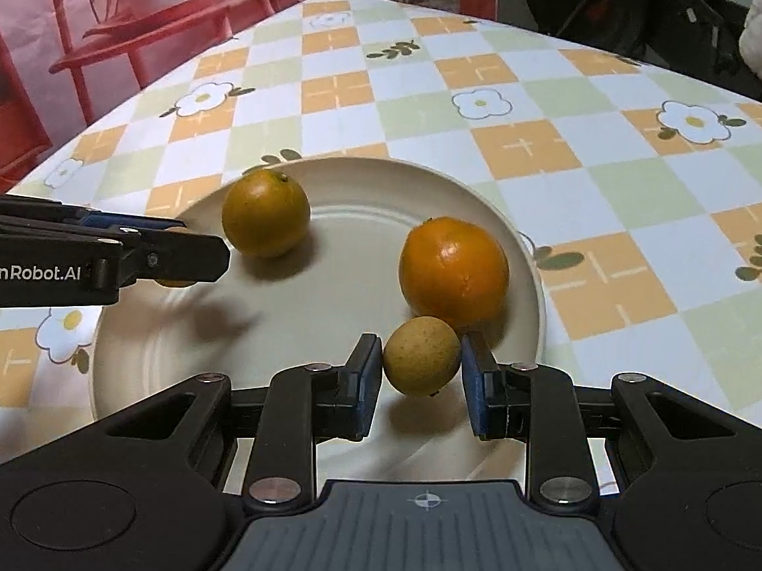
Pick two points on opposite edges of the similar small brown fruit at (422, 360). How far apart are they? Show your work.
True size ≈ 2.3 cm
Edges: (422, 316), (422, 396)
Size in pixels = 396 - 316 = 80 px
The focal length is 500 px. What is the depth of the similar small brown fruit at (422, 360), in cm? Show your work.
Depth = focal length * true size / size in pixels = 500 * 2.3 / 80 = 14.4 cm
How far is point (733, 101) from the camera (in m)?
0.334
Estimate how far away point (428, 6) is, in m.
1.007
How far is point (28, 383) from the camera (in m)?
0.199
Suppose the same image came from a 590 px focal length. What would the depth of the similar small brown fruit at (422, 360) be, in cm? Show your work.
Depth = focal length * true size / size in pixels = 590 * 2.3 / 80 = 17.0 cm
